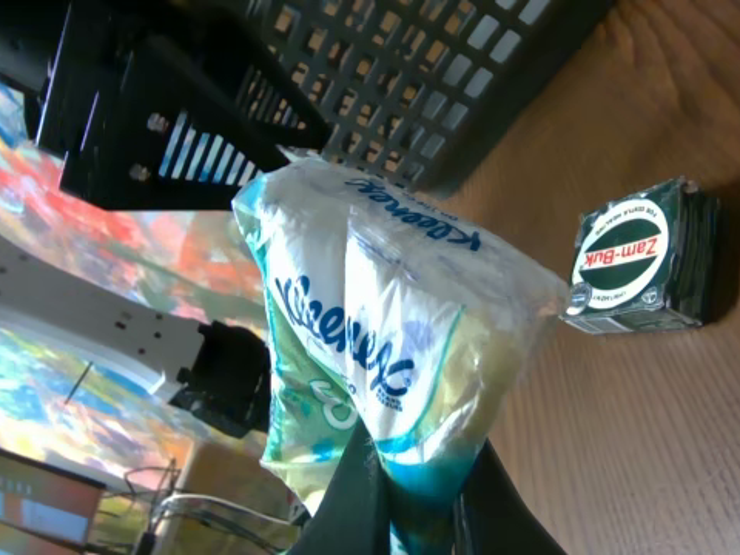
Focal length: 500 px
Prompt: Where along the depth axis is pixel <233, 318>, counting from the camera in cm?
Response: 125.0

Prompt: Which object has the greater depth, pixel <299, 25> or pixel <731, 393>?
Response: pixel <299, 25>

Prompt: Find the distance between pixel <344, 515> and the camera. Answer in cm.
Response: 6.2

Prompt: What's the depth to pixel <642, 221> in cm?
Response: 21.8

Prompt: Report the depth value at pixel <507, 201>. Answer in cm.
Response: 40.1

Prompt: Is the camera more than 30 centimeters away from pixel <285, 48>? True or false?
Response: True.

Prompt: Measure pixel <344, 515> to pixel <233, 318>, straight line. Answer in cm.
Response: 123.4

